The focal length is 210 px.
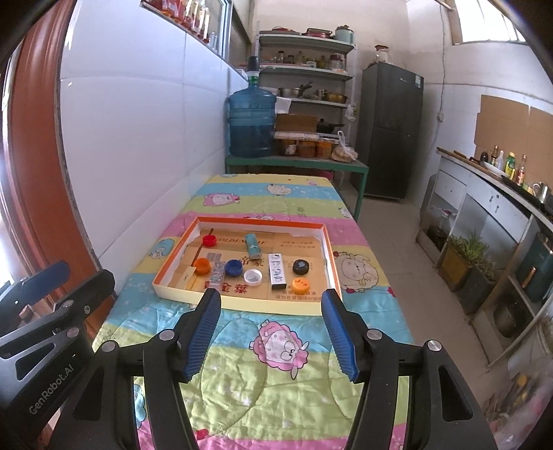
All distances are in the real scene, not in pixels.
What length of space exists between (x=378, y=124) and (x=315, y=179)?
4.730ft

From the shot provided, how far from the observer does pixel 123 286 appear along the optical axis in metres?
0.335

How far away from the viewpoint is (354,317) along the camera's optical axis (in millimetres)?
87

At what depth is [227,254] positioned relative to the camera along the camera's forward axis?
0.413 meters

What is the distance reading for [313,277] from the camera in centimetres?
37.5

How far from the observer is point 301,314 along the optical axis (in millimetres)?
305

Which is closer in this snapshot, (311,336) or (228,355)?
(228,355)

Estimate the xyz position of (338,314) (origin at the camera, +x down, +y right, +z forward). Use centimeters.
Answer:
(3.6, 3.0, 9.0)

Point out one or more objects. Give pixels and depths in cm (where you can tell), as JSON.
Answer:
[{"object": "blue cap", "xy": [233, 267], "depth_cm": 38.1}, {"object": "white box", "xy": [277, 270], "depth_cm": 36.8}, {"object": "counter", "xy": [491, 194]}, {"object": "fridge", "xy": [392, 132], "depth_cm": 169.0}, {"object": "red cap", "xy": [209, 240], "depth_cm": 44.9}]

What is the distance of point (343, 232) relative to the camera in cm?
51.6

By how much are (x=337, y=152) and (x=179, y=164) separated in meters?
0.895

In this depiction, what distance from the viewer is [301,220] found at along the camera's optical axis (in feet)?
1.822

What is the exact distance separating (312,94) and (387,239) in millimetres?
1640

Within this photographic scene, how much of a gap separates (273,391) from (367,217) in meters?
1.775

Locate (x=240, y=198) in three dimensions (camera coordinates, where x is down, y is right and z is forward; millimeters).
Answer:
(-123, -102, 666)

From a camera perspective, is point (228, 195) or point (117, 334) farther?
point (228, 195)

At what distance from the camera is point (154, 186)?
1.458ft

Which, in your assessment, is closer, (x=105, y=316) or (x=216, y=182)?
(x=105, y=316)
